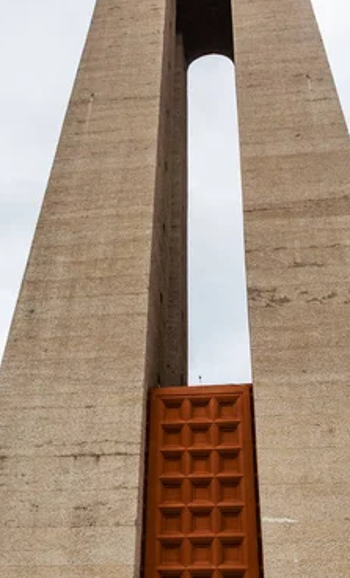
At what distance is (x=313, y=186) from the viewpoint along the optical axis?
45.7 ft

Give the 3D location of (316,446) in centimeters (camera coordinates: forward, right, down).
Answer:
(1098, 229, 256)

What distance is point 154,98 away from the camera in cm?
1615

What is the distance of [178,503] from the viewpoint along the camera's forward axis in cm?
1189

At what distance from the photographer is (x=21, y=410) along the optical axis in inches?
479

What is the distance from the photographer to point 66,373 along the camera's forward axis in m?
12.4

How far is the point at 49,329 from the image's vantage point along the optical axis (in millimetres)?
13095

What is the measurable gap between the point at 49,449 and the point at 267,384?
3906 mm

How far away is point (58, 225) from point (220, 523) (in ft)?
22.7

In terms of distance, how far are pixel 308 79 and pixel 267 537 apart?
1026 centimetres

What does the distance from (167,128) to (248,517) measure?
34.9 ft

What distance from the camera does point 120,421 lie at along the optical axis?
1175 cm

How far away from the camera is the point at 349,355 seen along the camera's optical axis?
1175cm

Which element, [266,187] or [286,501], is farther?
[266,187]

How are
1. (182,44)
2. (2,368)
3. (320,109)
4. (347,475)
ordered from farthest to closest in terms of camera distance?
(182,44)
(320,109)
(2,368)
(347,475)

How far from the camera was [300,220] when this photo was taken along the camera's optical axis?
13539mm

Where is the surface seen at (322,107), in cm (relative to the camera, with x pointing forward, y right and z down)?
(1517, 329, -404)

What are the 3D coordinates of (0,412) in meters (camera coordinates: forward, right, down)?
(12.24, -3.11, 2.20)

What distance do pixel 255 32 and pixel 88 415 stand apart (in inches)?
413

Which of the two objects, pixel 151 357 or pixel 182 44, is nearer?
pixel 151 357

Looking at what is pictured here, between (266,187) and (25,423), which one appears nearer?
(25,423)

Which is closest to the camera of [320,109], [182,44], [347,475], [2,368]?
[347,475]

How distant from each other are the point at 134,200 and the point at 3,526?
696 centimetres
